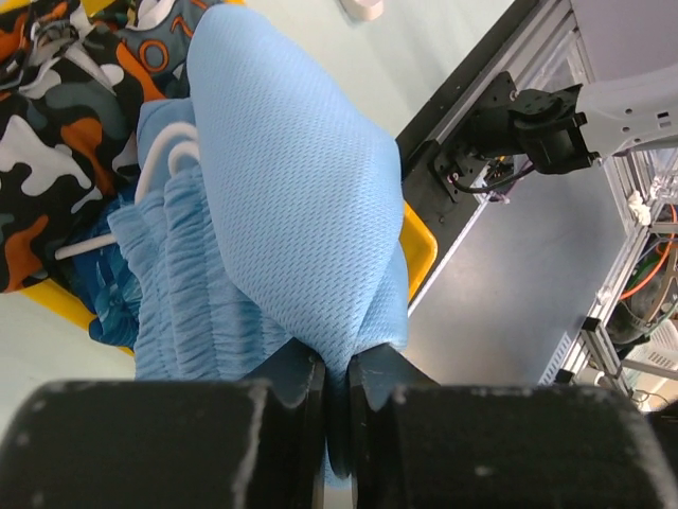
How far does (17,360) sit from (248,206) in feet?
0.965

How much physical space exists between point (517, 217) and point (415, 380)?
0.610 meters

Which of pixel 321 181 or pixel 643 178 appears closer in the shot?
pixel 321 181

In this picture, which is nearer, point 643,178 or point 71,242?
point 71,242

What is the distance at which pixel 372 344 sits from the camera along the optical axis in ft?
0.320

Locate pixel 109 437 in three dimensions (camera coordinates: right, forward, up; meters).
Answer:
(-0.018, 0.032, -0.014)

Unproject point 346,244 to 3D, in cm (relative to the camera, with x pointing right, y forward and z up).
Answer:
(0.1, 10.0, 0.3)

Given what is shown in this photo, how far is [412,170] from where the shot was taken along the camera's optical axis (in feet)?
1.622

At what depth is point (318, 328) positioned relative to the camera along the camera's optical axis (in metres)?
0.097

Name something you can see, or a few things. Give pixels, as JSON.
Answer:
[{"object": "white drawstring", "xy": [154, 150]}]

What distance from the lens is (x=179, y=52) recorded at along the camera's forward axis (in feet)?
0.884

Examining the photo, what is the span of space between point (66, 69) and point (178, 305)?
181 millimetres

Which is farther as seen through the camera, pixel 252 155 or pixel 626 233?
pixel 626 233

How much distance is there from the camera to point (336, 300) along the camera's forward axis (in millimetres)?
97

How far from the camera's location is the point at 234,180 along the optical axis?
4.64 inches

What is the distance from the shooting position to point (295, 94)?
0.394 feet

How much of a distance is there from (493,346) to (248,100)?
59.1 cm

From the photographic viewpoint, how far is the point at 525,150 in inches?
18.42
